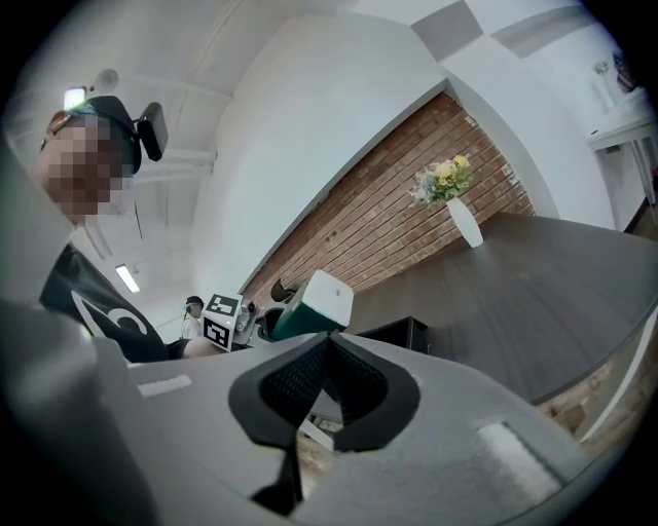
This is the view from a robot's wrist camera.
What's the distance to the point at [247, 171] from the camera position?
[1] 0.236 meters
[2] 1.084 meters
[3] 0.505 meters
2
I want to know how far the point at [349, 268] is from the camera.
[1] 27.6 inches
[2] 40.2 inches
2
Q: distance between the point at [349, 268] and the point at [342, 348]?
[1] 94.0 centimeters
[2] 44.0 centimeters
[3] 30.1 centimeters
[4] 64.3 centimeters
1
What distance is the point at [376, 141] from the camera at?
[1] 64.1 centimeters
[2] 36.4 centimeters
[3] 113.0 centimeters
1
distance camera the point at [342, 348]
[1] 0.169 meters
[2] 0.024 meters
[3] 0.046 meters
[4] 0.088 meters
4
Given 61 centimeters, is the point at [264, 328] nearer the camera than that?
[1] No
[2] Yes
2
